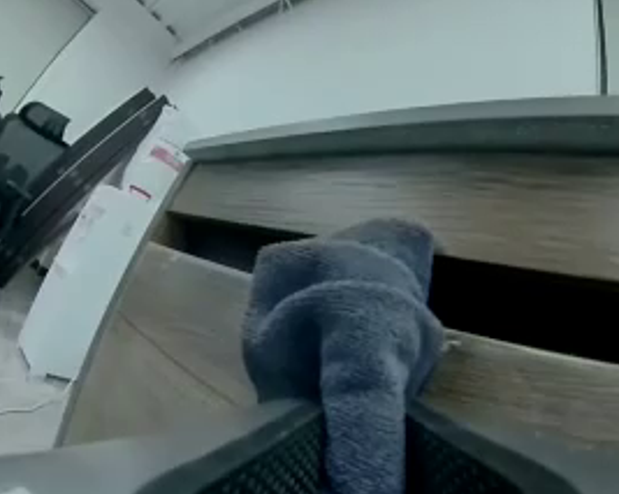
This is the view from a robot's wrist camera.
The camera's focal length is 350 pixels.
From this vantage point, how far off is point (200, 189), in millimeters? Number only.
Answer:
271
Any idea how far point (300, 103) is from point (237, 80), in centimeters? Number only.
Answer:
83.9
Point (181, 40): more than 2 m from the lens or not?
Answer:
yep
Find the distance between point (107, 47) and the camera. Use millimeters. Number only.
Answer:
2983
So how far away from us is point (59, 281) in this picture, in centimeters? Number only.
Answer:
129.1
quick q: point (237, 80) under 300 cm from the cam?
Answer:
yep
